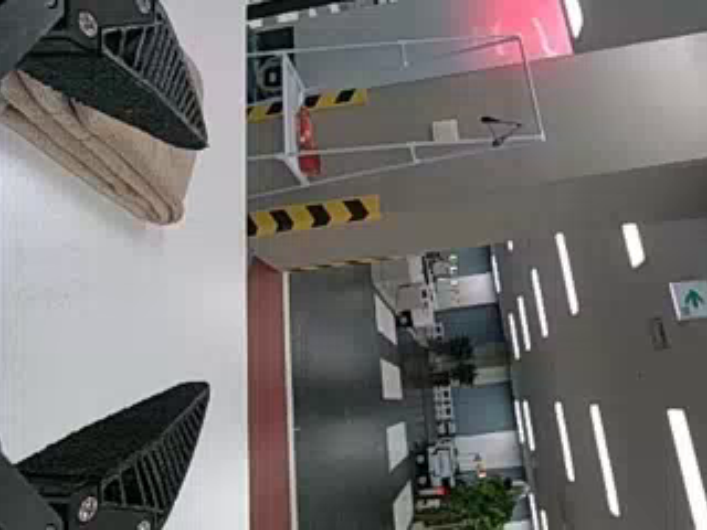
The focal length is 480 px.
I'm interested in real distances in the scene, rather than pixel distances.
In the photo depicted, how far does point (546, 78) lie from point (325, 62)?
1.159m

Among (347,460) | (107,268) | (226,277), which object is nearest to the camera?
(107,268)

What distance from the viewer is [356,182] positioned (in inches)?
93.11

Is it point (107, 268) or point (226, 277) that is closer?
point (107, 268)

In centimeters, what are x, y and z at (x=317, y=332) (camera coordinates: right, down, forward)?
(-29.3, 55.9, 403.1)

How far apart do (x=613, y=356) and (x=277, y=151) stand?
4269 mm

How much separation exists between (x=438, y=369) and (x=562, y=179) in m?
9.958

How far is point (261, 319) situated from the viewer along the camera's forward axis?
2982 millimetres

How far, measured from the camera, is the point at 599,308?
5146mm

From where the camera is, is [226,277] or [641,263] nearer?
[226,277]

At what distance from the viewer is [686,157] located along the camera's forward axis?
2.022 metres

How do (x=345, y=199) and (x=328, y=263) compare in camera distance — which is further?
(x=328, y=263)

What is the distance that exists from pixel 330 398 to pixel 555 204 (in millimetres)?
2610

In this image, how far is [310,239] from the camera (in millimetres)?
2628

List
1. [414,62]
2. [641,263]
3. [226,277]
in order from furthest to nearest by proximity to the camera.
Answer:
[641,263], [414,62], [226,277]

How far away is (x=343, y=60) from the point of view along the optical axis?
258.5 centimetres

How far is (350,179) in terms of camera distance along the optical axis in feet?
7.783

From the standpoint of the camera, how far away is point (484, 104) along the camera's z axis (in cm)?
232.0

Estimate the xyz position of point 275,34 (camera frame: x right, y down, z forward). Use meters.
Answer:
(-0.442, -1.318, 2.768)

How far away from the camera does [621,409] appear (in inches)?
188.35

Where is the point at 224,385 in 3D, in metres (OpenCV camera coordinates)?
(-0.153, 0.144, 0.589)

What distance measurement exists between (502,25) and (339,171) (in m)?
1.194

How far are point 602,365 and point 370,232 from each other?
4.103 m
